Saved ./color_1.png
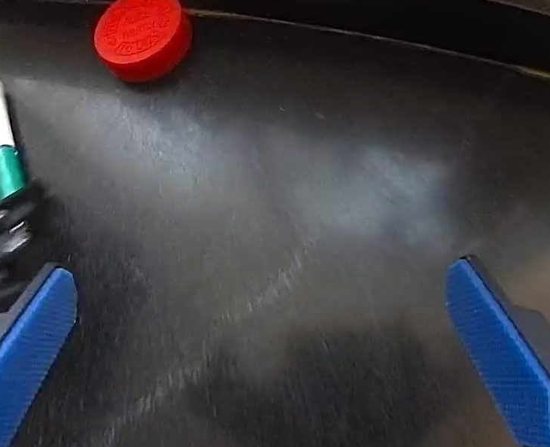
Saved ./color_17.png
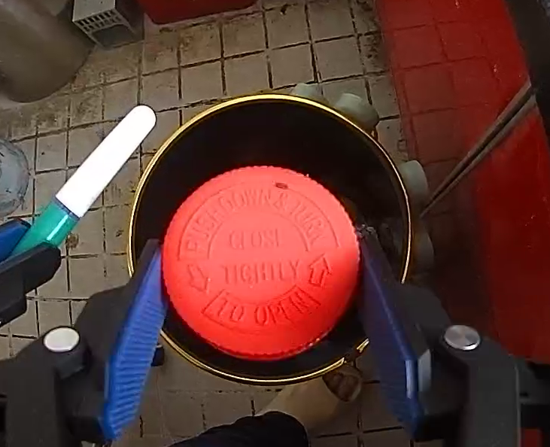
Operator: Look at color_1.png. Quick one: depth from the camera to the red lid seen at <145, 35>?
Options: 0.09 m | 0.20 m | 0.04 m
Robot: 0.20 m
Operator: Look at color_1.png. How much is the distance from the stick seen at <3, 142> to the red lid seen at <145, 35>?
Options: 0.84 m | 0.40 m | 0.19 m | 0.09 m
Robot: 0.09 m
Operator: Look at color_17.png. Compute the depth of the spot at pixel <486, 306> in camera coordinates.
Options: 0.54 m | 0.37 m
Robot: 0.37 m
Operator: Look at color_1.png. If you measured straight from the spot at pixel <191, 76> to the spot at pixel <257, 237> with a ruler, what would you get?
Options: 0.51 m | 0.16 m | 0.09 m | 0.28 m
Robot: 0.09 m
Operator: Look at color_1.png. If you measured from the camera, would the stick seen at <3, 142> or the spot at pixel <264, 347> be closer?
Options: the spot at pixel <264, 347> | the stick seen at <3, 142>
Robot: the spot at pixel <264, 347>
